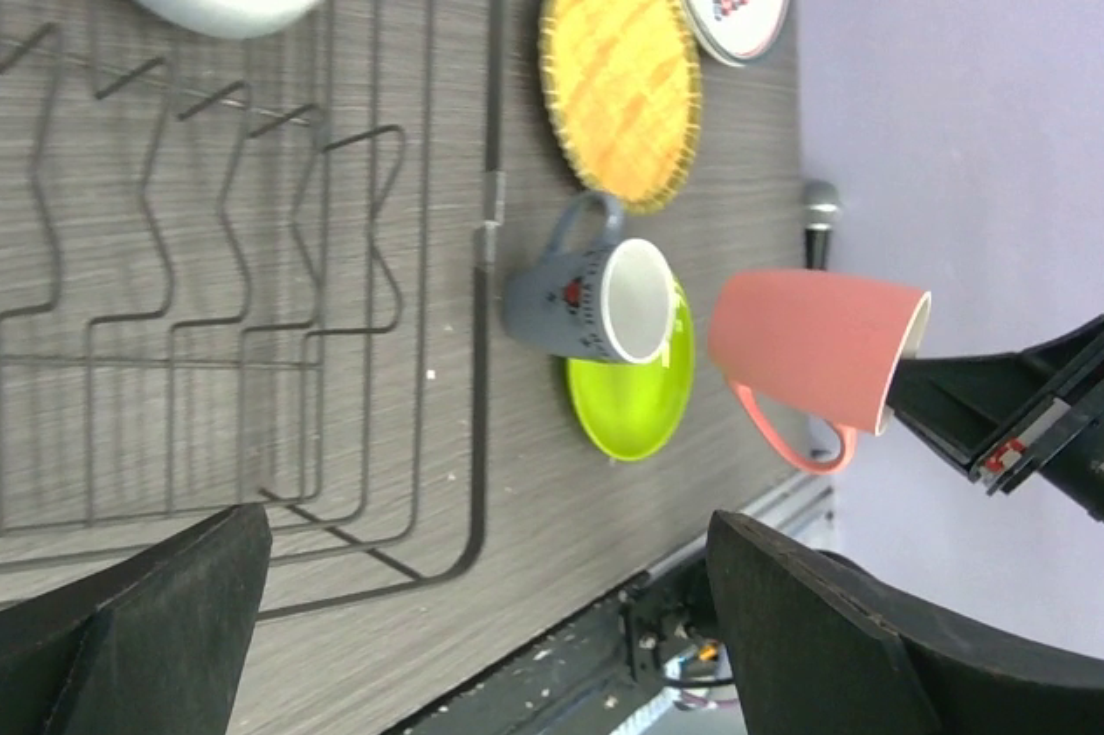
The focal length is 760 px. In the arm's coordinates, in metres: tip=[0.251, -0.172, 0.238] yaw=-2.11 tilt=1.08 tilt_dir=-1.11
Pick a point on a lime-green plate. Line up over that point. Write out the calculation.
Lime-green plate: pixel (629, 397)
Going straight down, the gripper lands at: (97, 453)
Gap right in the image ~ 0.367 m
Gap up in the image ~ 0.022 m
Image right, in the arm's axes = (cos(yaw), sin(yaw)) = (cos(-2.11), sin(-2.11)) = (-0.513, -0.858)
Image up, in the arm's axes = (-sin(yaw), cos(yaw)) = (0.858, -0.513)
Move = gap right * image right + gap up * image up = 0.367 * (-0.513, -0.858) + 0.022 * (0.858, -0.513) = (-0.169, -0.326) m
New position = tip + move = (0.251, -0.172) + (-0.169, -0.326) = (0.082, -0.498) m
Distance to move = sqrt((-0.169)**2 + (-0.326)**2) = 0.367 m
Already lined up (within 0.02 m)? 0.367 >= 0.02, so no
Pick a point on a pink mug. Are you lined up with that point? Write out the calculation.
Pink mug: pixel (814, 330)
Going straight down, the gripper lands at: (97, 453)
Gap right in the image ~ 0.298 m
Gap up in the image ~ 0.057 m
Image right, in the arm's axes = (cos(yaw), sin(yaw)) = (cos(-2.11), sin(-2.11)) = (-0.513, -0.858)
Image up, in the arm's axes = (-sin(yaw), cos(yaw)) = (0.858, -0.513)
Move = gap right * image right + gap up * image up = 0.298 * (-0.513, -0.858) + 0.057 * (0.858, -0.513) = (-0.104, -0.285) m
New position = tip + move = (0.251, -0.172) + (-0.104, -0.285) = (0.147, -0.457) m
Distance to move = sqrt((-0.104)**2 + (-0.285)**2) = 0.303 m
Lined up (within 0.02 m)? 0.303 >= 0.02, so no
